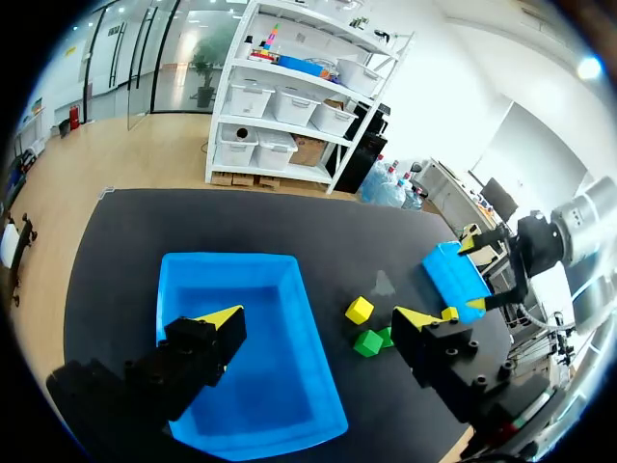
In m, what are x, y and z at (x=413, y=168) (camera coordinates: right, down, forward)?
(1.104, -0.782, 2.079)

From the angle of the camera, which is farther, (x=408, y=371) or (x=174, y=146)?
(x=174, y=146)

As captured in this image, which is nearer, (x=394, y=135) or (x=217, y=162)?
(x=217, y=162)

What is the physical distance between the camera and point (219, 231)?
32.0cm

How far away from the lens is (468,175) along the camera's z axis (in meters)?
2.685

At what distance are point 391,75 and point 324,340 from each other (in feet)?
5.789

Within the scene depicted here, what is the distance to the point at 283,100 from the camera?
1145 millimetres

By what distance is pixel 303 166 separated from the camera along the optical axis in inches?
68.86

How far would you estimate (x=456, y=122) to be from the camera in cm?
208.4

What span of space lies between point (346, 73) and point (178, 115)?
2313 millimetres

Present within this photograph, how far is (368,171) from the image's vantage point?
6.210ft

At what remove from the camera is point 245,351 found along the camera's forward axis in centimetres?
21.6

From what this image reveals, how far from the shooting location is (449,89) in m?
1.693

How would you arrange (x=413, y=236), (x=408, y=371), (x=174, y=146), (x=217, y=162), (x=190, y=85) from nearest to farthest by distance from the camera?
(x=408, y=371) → (x=413, y=236) → (x=217, y=162) → (x=174, y=146) → (x=190, y=85)

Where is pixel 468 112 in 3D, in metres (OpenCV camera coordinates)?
(2.221, -1.824, 1.955)

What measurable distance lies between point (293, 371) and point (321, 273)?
0.176 meters

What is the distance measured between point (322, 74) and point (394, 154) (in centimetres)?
160.2

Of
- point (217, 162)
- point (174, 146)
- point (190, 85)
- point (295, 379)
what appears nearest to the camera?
point (295, 379)

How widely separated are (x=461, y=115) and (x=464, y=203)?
1330 millimetres

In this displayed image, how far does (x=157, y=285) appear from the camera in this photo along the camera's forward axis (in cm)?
21.7

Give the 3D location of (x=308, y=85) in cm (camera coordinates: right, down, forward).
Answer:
(-8.6, -131.8, 142.3)

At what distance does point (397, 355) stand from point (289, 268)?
245 millimetres

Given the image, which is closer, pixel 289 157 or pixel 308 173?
pixel 289 157
